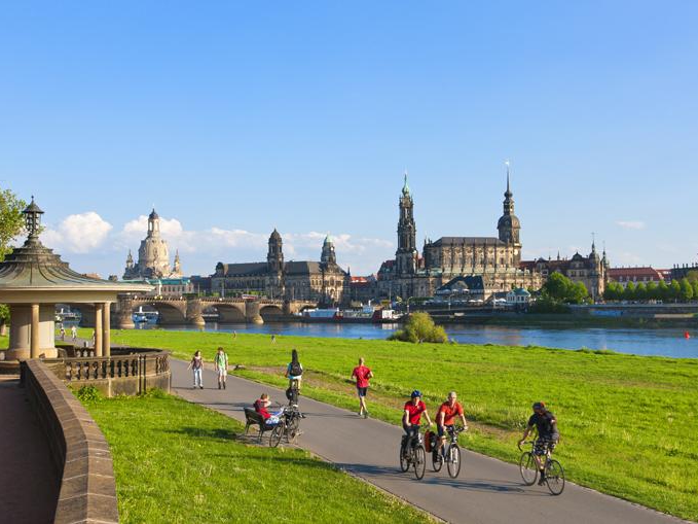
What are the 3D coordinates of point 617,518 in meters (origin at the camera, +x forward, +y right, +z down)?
(12.87, 4.54, 4.33)

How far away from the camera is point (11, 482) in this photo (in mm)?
11349

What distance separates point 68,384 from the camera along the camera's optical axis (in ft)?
70.9

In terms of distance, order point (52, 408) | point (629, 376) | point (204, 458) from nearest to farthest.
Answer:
point (52, 408)
point (204, 458)
point (629, 376)

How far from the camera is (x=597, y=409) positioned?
28408mm

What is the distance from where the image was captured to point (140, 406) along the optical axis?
22.0m

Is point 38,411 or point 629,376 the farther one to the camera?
point 629,376

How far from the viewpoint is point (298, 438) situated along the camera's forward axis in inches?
762

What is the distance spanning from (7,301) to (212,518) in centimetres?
1753

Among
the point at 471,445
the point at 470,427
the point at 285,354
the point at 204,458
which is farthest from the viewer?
the point at 285,354

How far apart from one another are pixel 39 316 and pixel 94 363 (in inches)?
214

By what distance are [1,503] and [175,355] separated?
39294 millimetres

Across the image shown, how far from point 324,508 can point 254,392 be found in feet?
54.6

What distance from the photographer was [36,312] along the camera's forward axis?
85.3 feet

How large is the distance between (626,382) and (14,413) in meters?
30.9

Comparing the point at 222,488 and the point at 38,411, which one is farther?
the point at 38,411

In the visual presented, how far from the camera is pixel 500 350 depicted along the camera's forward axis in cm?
6589

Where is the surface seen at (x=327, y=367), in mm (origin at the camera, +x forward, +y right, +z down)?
(43864, -1236, 6021)

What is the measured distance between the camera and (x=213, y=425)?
20.0m

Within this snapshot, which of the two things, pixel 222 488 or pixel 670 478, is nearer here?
pixel 222 488

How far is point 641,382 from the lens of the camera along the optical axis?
129 feet

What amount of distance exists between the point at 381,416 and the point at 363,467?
7.32 meters

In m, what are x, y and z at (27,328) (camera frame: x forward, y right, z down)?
(27.01, -11.31, 2.35)
